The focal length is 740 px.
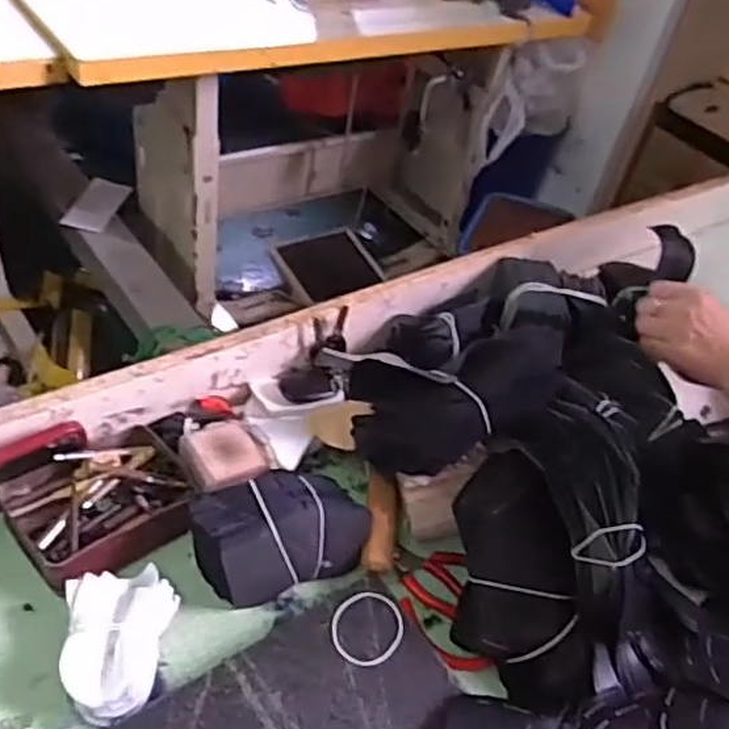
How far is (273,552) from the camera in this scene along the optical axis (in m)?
0.545

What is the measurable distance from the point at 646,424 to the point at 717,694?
232 mm

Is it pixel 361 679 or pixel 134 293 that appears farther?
pixel 134 293

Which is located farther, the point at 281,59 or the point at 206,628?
the point at 281,59

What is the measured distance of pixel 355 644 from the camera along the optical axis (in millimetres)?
538

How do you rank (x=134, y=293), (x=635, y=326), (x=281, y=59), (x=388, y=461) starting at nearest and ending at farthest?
(x=388, y=461) < (x=635, y=326) < (x=281, y=59) < (x=134, y=293)

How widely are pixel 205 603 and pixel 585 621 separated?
0.294 metres

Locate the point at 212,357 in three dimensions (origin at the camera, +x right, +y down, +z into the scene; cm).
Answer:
(-13.3, -0.3, 65.5)

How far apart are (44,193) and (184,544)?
169.2 cm

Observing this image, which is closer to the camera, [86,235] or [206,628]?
[206,628]

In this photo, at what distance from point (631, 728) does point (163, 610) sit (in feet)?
1.134

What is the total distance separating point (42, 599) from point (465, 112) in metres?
1.886

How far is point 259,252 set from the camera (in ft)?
7.937

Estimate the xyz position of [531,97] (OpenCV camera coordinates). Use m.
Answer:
(0.460, -0.720, 2.058)

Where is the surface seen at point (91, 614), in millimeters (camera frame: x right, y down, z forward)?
(-194, 179, 519)

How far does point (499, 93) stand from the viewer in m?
2.069

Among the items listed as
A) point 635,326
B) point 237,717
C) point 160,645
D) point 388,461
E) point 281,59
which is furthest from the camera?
point 281,59

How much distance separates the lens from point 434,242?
7.744 feet

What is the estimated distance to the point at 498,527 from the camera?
0.563 meters

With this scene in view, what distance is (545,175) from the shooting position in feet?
8.087

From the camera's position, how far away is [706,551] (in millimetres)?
607

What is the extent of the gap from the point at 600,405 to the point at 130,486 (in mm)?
406

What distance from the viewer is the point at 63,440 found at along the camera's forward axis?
58.6 cm
